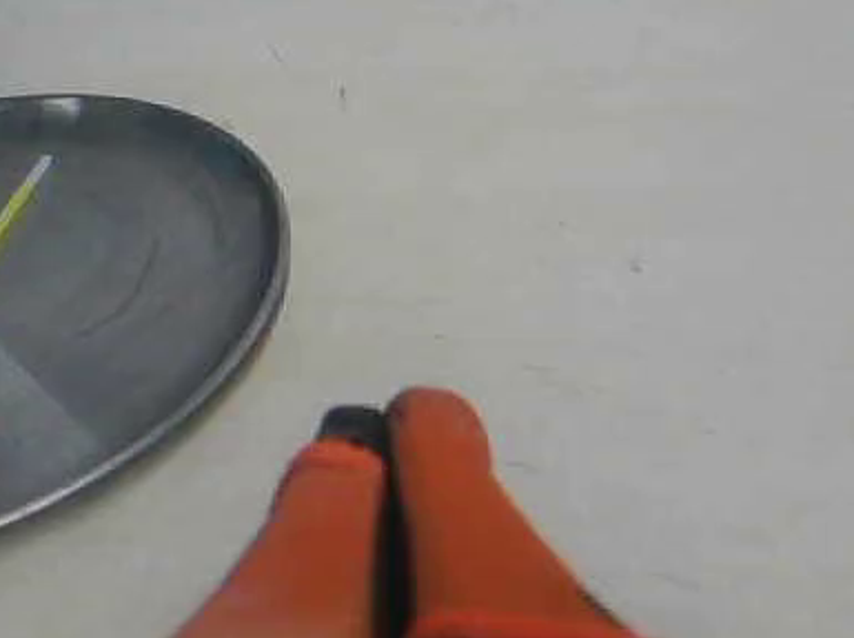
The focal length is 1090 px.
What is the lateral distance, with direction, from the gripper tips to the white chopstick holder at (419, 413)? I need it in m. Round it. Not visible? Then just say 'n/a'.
n/a

